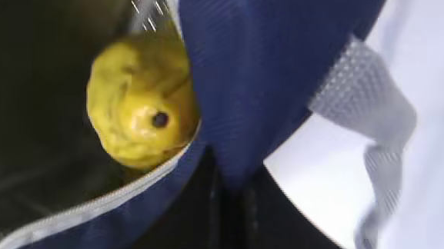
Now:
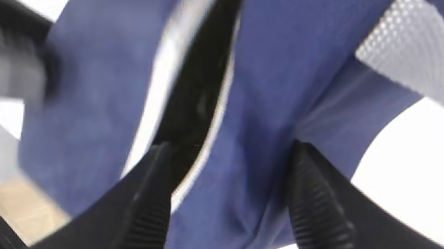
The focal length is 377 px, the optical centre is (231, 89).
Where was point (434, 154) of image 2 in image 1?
[321, 159]
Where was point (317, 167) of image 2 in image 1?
on the gripper
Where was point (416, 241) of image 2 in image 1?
on the gripper
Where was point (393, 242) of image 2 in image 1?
on the gripper
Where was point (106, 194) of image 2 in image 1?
on the gripper
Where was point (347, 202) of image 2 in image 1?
on the gripper
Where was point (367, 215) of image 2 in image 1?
on the gripper
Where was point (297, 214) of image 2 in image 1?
on the gripper
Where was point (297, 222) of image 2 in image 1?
on the gripper
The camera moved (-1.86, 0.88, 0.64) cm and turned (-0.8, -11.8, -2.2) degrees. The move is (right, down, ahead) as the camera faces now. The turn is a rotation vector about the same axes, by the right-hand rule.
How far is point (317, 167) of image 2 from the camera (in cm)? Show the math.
Match in image 1: it moves with the camera, so can't triangulate
Estimated depth: about 9.8 cm
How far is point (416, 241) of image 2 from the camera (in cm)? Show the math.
Match in image 1: it moves with the camera, so can't triangulate
Estimated depth: about 6.8 cm
